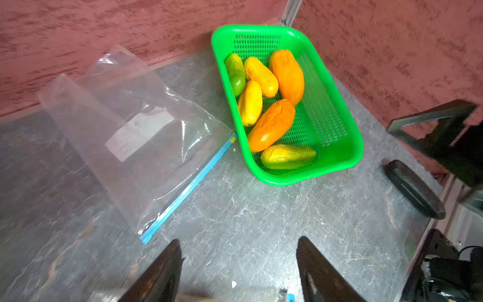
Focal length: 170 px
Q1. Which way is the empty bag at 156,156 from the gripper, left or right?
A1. Left.

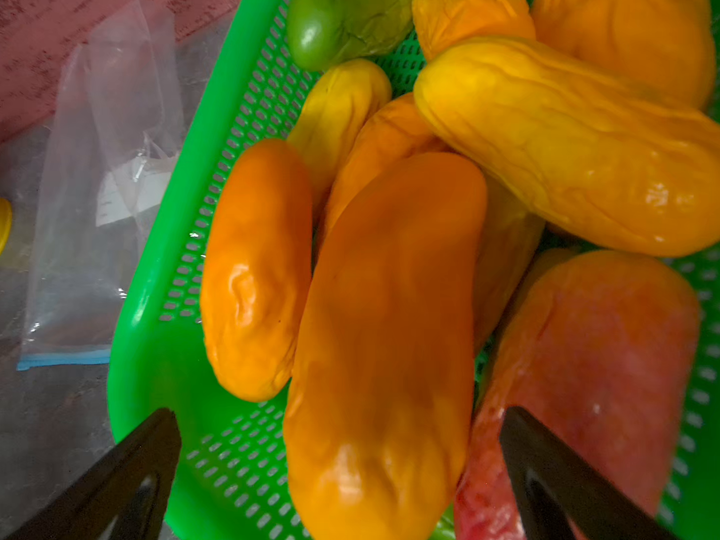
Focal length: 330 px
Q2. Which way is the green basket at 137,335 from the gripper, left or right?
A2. Left.

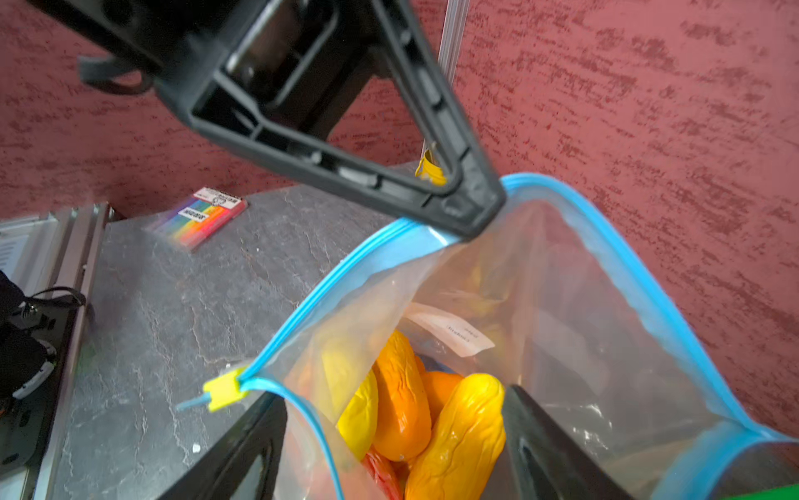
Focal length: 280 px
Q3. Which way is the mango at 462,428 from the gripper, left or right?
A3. Right.

